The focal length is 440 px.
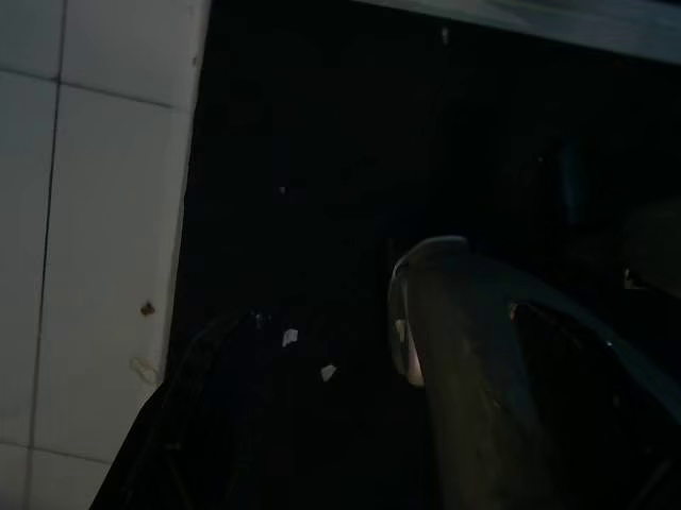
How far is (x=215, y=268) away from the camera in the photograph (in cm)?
56.6

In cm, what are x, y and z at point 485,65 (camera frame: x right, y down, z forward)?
(17.2, -23.0, 52.5)

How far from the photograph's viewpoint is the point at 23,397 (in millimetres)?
672

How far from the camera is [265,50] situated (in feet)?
1.744

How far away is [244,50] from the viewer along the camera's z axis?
53.4cm

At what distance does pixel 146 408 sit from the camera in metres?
0.072

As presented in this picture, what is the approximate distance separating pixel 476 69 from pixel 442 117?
70 mm

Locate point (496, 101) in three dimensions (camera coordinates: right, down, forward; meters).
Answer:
(0.187, -0.188, 0.531)

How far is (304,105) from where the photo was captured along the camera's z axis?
53.2 cm

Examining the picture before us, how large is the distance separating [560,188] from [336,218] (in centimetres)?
28.2

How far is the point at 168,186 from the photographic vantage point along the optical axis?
1.848 ft

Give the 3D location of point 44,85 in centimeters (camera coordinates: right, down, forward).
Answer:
(-40.7, -22.9, 58.5)

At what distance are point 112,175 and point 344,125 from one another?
31.4 cm

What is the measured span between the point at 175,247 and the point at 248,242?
0.102m

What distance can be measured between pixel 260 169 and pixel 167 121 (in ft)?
0.456

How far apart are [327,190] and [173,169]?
0.662 feet

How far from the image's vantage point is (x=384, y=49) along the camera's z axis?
20.64 inches

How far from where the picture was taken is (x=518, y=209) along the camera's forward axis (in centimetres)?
54.6
